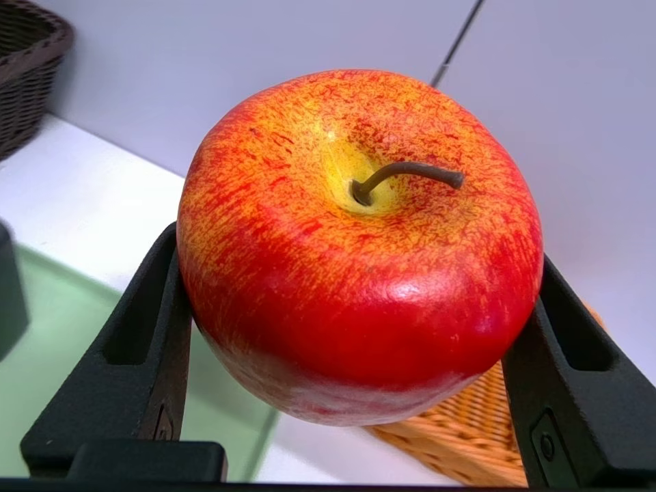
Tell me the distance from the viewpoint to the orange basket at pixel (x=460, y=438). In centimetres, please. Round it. 26 centimetres.
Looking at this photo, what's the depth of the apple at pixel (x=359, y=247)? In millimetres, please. 73 millimetres.
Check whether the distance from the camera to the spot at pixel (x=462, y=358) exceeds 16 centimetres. No.
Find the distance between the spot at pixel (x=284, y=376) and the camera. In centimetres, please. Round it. 8 centimetres.
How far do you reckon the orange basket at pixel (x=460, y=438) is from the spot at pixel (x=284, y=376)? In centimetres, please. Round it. 22 centimetres.
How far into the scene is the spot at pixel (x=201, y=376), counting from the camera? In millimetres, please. 310 millimetres.
